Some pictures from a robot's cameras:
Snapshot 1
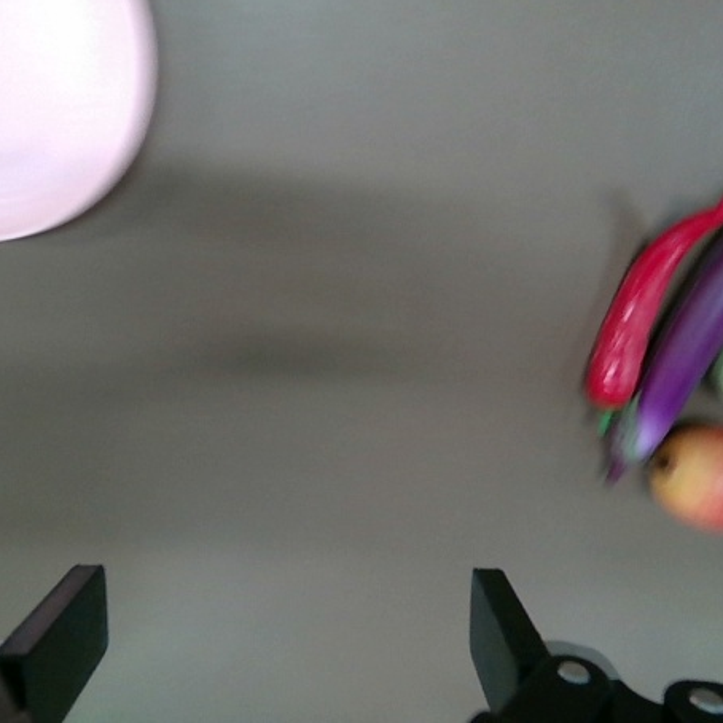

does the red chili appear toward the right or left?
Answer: Right.
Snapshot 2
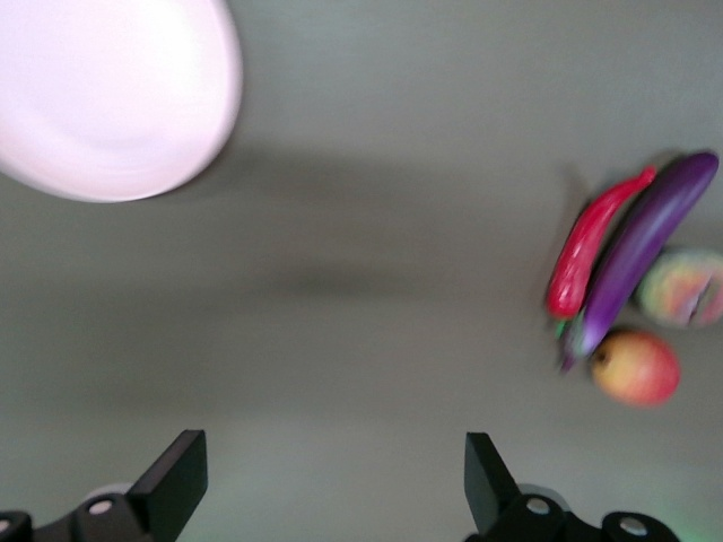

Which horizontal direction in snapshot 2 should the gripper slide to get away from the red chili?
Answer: Left.
